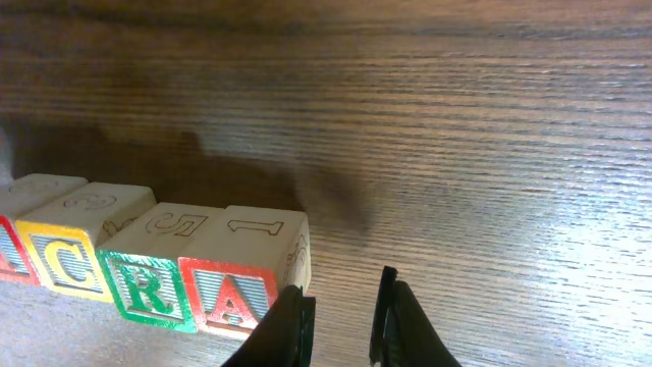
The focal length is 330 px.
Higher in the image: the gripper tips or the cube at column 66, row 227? the cube at column 66, row 227
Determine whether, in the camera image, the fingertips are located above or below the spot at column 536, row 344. above
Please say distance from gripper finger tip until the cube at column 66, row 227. 8.1 centimeters
